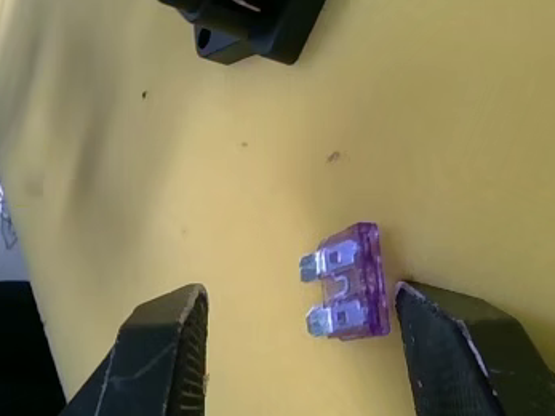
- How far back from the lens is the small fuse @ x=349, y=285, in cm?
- 10 cm.
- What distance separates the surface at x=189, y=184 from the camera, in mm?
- 165 mm.
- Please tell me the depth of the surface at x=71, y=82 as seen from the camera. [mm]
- 252 mm.
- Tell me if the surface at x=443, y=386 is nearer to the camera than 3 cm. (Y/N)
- N.
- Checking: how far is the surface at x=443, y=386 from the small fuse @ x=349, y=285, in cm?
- 3 cm.
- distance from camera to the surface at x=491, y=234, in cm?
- 9 cm.
